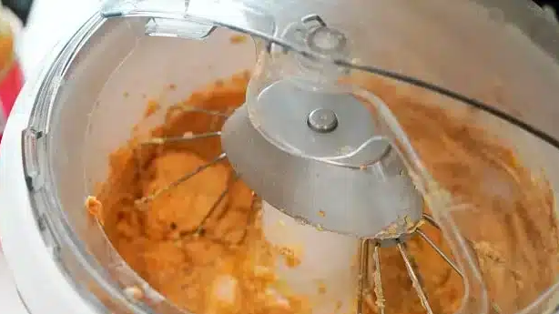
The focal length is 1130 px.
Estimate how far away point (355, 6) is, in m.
0.584
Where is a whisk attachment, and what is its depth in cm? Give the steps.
Pixel: (328, 190)
Endpoints: (180, 108), (462, 278)
Apparent size = √((462 − 180)² + (278 − 108)²) = 329 px
Real size ≈ 16.0 cm
Distance = focal length × real size ÷ apparent size = 1130 × 16.0 ÷ 329 = 55.0 cm
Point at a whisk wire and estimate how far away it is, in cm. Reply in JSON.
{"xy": [380, 291], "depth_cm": 56.5}
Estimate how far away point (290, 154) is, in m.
0.549
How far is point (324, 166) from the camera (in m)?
0.546
